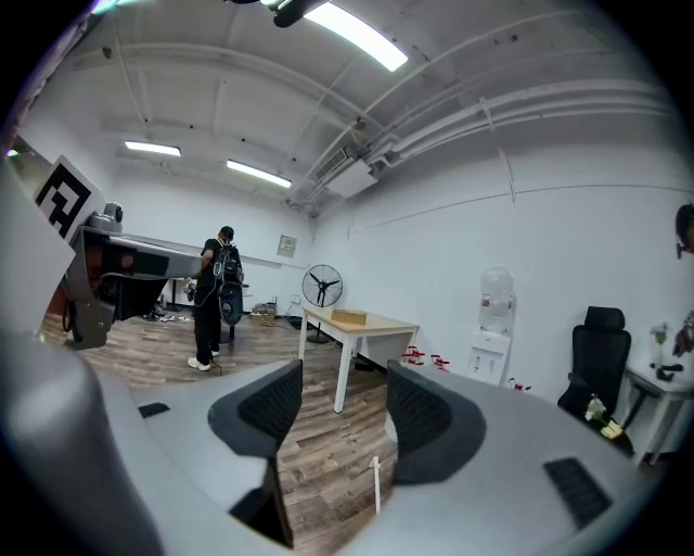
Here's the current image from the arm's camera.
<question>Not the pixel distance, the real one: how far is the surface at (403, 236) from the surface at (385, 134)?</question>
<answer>1.44 metres</answer>
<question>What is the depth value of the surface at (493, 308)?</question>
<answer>0.97 metres</answer>
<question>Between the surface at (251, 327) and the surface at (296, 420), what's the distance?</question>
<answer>2.37 metres</answer>
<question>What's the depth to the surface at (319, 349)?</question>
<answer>2.49 metres</answer>
